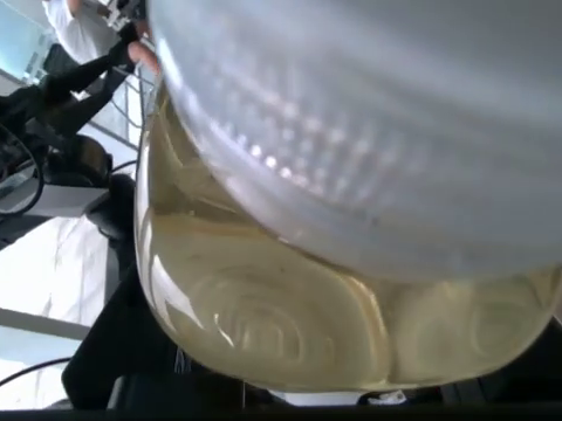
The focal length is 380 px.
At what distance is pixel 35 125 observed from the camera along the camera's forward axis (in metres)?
0.41

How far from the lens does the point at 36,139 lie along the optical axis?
16.40 inches

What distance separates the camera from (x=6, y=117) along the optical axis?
1.301ft

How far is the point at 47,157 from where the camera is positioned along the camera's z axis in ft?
1.41

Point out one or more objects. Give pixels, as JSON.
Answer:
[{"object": "bottle", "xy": [349, 257]}]

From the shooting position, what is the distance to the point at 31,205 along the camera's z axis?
0.44 m
